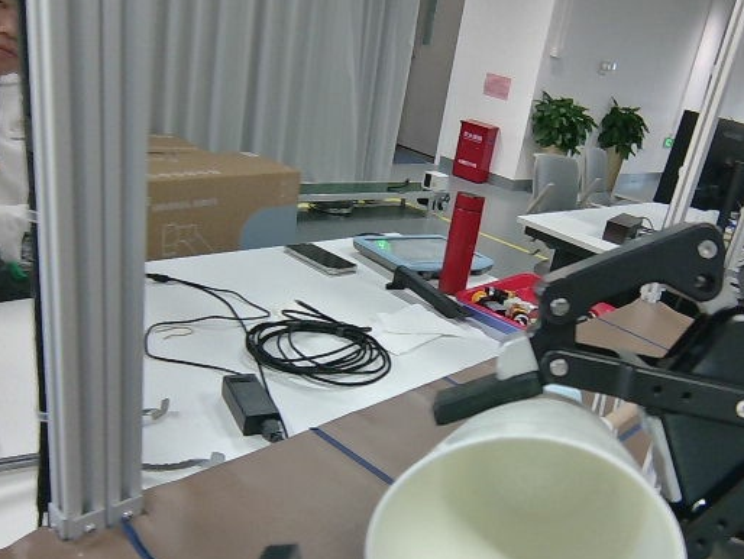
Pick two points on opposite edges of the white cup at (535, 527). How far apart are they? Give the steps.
Actual size ≈ 8.1 cm
Endpoints: (369, 527), (678, 527)
Size in the image = 678 − 369 = 309 px
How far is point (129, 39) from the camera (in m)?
0.43
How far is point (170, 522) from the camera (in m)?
0.59
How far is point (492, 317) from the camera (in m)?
1.32
